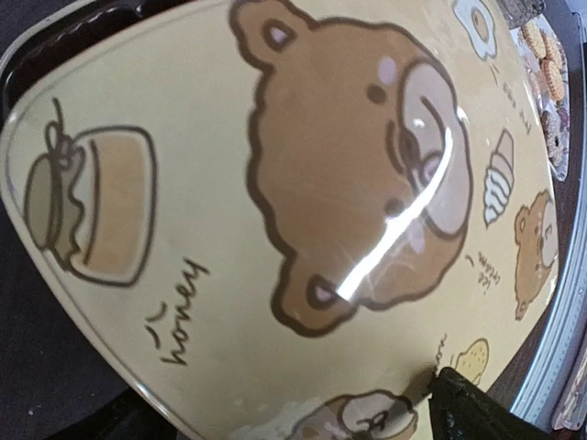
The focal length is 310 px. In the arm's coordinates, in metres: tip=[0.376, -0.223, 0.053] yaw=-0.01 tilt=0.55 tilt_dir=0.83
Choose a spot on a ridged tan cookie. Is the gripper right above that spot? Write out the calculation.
Ridged tan cookie: pixel (530, 31)
Going straight down, the gripper lands at: (304, 389)
Offset right in the image ≈ 0.285 m
Offset up in the image ≈ 0.268 m
Image right, in the arm's axes = (cos(yaw), sin(yaw)) = (cos(-0.01), sin(-0.01)) = (1.000, -0.010)
Image up, in the arm's axes = (-sin(yaw), cos(yaw)) = (0.010, 1.000)
Move = offset right * image right + offset up * image up = 0.285 * (1.000, -0.010) + 0.268 * (0.010, 1.000) = (0.288, 0.265) m
Goal = tip + move = (0.376, -0.223) + (0.288, 0.265) = (0.664, 0.042) m
Length of the move = sqrt(0.288^2 + 0.265^2) = 0.391 m
Lined up (within 0.02 m)? 0.391 >= 0.02, so no
